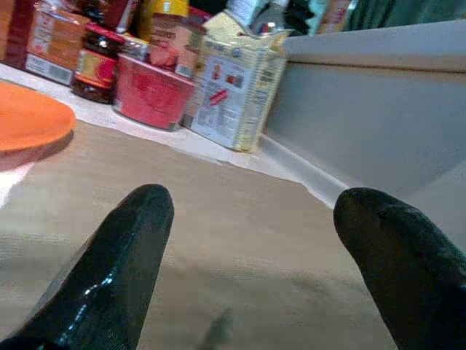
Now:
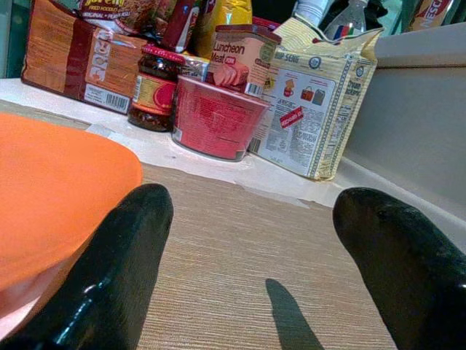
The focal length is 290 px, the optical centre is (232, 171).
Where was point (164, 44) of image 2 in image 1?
[106, 24]
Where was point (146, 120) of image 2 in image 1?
[88, 92]
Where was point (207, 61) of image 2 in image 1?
[146, 43]
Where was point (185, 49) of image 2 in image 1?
[126, 31]
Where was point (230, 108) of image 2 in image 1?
[163, 85]
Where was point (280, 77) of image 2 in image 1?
[209, 62]
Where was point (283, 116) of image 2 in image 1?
[212, 96]
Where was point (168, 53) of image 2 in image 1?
[110, 33]
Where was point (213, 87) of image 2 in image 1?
[149, 65]
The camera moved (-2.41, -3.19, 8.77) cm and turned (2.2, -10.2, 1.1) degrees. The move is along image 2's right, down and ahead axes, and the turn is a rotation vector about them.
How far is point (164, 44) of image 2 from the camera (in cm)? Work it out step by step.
Match in image 1: (106, 24)
Lens distortion: small
Without the rotation = (106, 24) rotated by (-2.2, 10.2, -1.1) degrees = (163, 47)
Disparity in y = 47 − 44 = 3 px, too small to triangulate
Estimated depth ≈ 43.9 cm
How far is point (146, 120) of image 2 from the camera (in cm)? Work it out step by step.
Match in image 1: (88, 92)
Lens distortion: small
Without the rotation = (88, 92) rotated by (-2.2, 10.2, -1.1) degrees = (147, 111)
Disparity in y = 111 − 120 = -9 px, too small to triangulate
Estimated depth ≈ 41.1 cm
